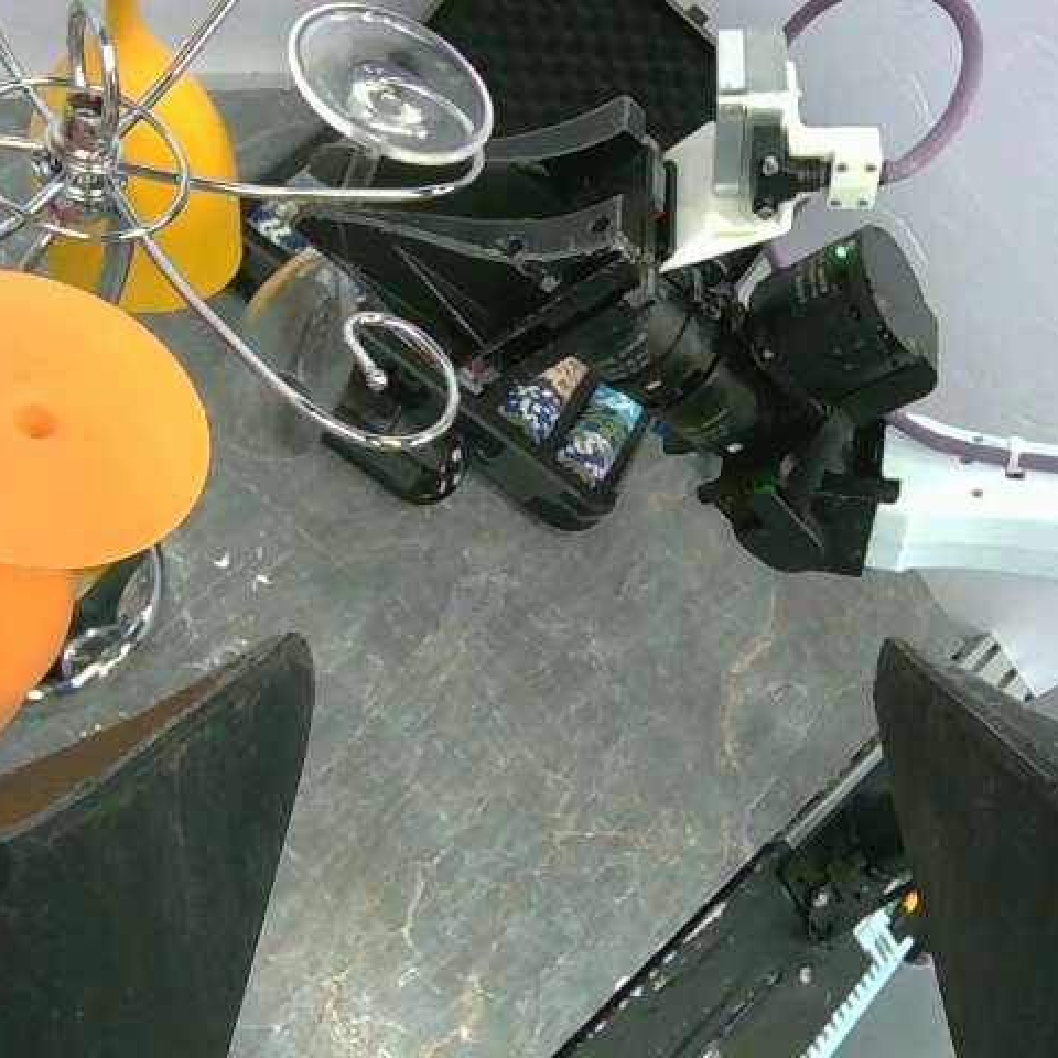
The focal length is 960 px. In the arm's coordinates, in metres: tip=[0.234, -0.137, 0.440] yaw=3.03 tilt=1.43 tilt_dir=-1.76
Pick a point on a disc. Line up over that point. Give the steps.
Disc: pixel (20, 413)
Where the gripper would land: (170, 949)
Error right in the image ≈ -0.097 m
Error up in the image ≈ 0.073 m
Image right, in the arm's axes = (cos(yaw), sin(yaw)) = (cos(3.03), sin(3.03)) = (-0.994, 0.111)
Image up, in the arm's axes = (-sin(yaw), cos(yaw)) = (-0.111, -0.994)
Move = error right × image right + error up × image up = -0.097 × (-0.994, 0.111) + 0.073 × (-0.111, -0.994) = (0.088, -0.083) m
Target = tip + move = (0.234, -0.137) + (0.088, -0.083) = (0.322, -0.220) m
Distance to move = √(0.088² + (-0.083)²) = 0.121 m
Already lined up (within 0.02 m)? 0.121 ≥ 0.02, so no
